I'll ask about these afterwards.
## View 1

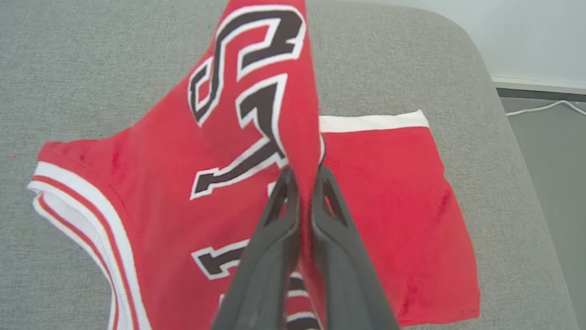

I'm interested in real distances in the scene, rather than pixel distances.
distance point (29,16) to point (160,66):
13.9 cm.
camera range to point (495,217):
29.2 cm.
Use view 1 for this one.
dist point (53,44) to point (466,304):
40.0 cm.
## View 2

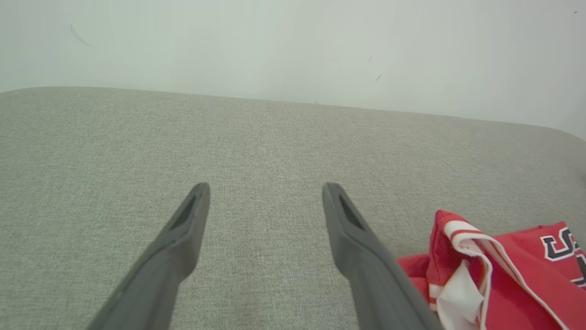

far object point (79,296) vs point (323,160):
Point (323,160).
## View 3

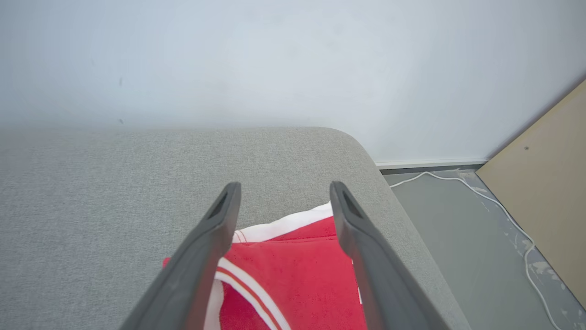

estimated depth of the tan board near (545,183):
72.3 cm.
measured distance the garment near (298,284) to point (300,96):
39.9 cm.
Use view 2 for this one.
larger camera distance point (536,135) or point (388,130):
Point (536,135).
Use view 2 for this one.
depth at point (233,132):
31.3 cm.
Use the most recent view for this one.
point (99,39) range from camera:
33.0 cm.
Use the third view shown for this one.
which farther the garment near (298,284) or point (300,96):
Point (300,96).
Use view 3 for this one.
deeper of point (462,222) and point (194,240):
Point (462,222).
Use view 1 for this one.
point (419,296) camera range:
22.6 cm.
